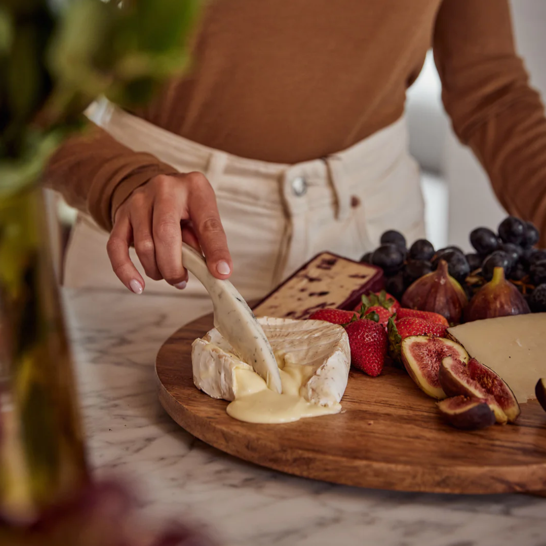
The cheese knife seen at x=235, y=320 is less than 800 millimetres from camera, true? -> Yes
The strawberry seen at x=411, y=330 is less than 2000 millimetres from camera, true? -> Yes
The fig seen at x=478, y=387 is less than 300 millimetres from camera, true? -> No
